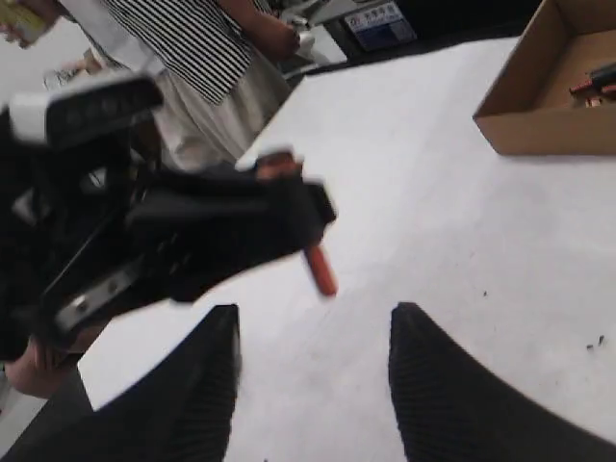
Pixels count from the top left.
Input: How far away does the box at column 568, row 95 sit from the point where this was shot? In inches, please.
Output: 15.2 in.
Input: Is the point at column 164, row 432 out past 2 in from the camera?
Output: Yes.
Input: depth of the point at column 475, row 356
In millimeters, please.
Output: 301 mm.
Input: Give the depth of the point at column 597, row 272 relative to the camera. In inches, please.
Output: 11.3 in.
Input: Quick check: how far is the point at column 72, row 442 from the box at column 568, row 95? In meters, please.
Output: 0.419 m.
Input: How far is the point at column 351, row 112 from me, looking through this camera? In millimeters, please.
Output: 623 mm.
